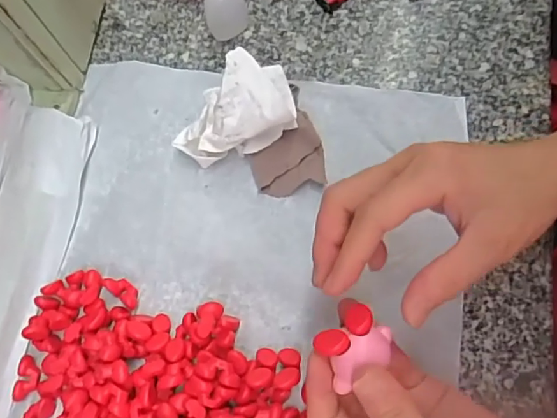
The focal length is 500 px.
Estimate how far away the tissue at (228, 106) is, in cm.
38.7
